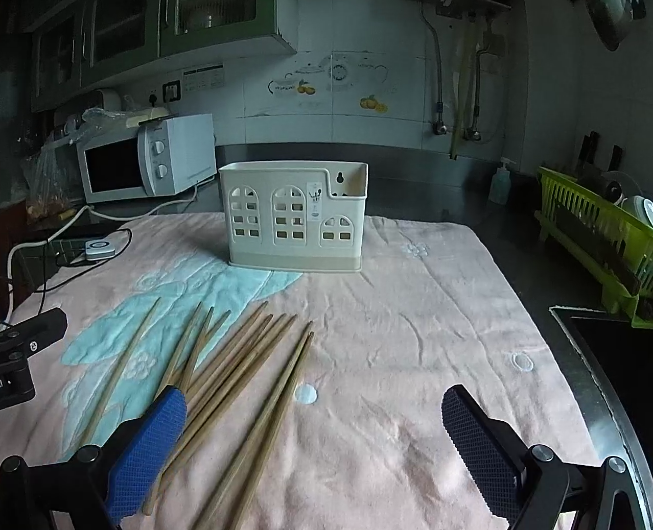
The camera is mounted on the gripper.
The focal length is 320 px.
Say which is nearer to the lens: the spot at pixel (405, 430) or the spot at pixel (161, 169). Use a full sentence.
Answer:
Of the spot at pixel (405, 430) and the spot at pixel (161, 169), the shallower in depth is the spot at pixel (405, 430).
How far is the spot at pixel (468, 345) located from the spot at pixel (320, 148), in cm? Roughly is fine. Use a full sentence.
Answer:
The Euclidean distance from the spot at pixel (468, 345) to the spot at pixel (320, 148) measures 98 centimeters.
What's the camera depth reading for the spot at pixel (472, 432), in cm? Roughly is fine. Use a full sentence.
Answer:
The spot at pixel (472, 432) is at a depth of 8 centimeters.
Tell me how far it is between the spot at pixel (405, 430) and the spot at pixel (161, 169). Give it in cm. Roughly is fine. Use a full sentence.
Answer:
The real-world distance between the spot at pixel (405, 430) and the spot at pixel (161, 169) is approximately 93 centimeters.
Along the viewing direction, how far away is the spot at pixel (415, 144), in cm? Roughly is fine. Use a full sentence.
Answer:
The estimated depth of the spot at pixel (415, 144) from the camera is 108 centimeters.
